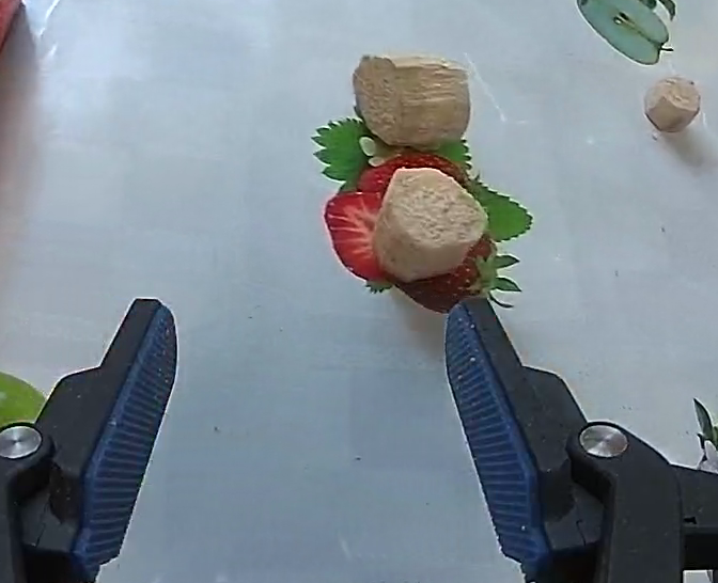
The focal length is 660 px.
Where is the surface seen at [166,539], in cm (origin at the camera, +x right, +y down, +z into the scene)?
(-4.9, 6.8, 16.3)

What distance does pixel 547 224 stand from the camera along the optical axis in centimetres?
23.6

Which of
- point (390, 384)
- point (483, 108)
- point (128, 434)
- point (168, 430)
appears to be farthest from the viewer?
point (483, 108)

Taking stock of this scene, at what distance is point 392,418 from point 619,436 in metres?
0.11

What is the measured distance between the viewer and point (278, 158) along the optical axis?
0.715 feet

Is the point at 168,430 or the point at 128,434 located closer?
the point at 128,434

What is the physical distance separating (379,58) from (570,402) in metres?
0.15

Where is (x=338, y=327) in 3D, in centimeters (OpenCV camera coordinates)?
(-0.6, 1.1, 20.0)

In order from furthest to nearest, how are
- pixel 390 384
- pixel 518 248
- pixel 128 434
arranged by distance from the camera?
pixel 518 248
pixel 390 384
pixel 128 434

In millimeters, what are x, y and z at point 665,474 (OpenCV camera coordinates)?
(40, 26, 78)

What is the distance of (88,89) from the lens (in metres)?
0.21

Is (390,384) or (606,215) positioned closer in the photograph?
(390,384)

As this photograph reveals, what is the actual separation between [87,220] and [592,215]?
0.18 m

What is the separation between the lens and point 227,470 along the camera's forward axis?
0.17 metres

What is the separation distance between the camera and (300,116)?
22.7 cm

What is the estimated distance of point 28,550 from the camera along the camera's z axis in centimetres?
6.7

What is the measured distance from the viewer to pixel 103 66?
214 mm

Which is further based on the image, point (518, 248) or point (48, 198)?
point (518, 248)

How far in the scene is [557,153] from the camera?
9.93 inches

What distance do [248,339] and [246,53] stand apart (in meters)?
0.11

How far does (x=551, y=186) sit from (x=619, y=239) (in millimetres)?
34

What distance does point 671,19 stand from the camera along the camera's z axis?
1.052 ft

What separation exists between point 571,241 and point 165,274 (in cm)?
14.4
